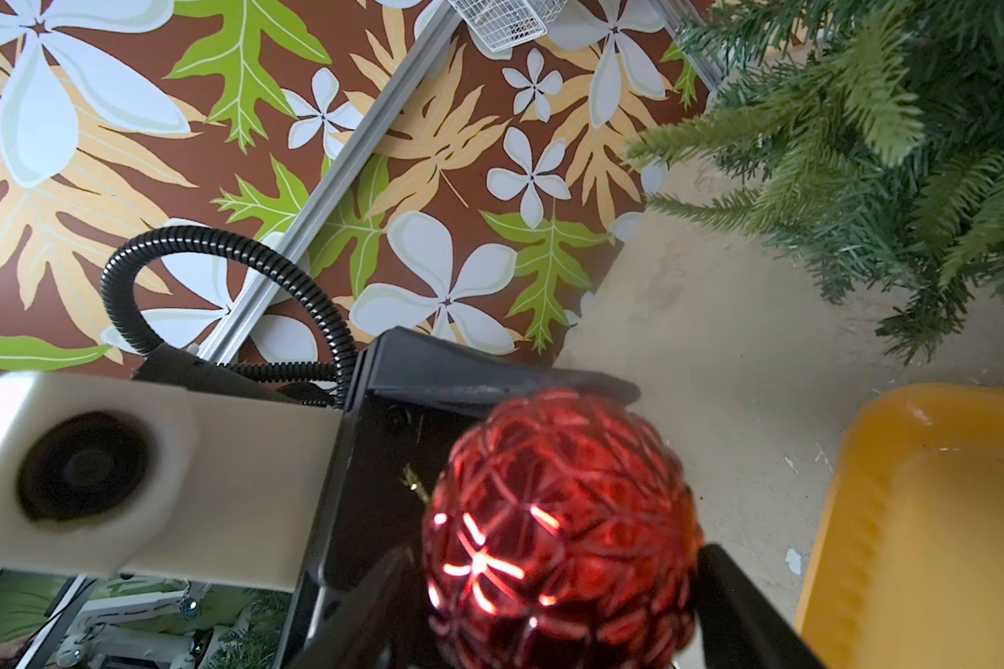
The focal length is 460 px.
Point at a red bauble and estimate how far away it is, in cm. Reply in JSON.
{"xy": [562, 528], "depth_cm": 7.4}
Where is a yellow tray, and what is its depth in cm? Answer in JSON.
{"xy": [1002, 590], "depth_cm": 26.5}
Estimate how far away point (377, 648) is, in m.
0.079
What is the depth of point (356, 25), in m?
0.581
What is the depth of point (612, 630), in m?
0.073
